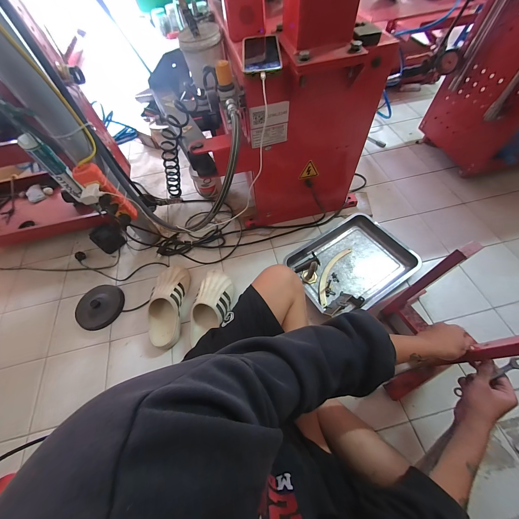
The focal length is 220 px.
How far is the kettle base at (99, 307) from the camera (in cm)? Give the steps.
Edge pixels: (75, 307), (123, 307)
True size ~ 16.8 cm
Apparent size = 123 - 75 = 48 px
Distance = focal length * true size / apparent size = 220 * 16.8 / 48 = 77.0 cm
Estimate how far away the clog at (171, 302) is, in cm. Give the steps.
Edge pixels: (174, 266), (158, 348)
True size ~ 27.8 cm
Apparent size = sqrt((174 - 158)**2 + (348 - 266)**2) = 84 px
Distance = focal length * true size / apparent size = 220 * 27.8 / 84 = 72.8 cm
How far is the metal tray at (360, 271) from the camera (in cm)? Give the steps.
Edge pixels: (310, 301), (397, 239)
True size ~ 37.3 cm
Apparent size = sqrt((397 - 310)**2 + (301 - 239)**2) = 107 px
Distance = focal length * true size / apparent size = 220 * 37.3 / 107 = 76.7 cm
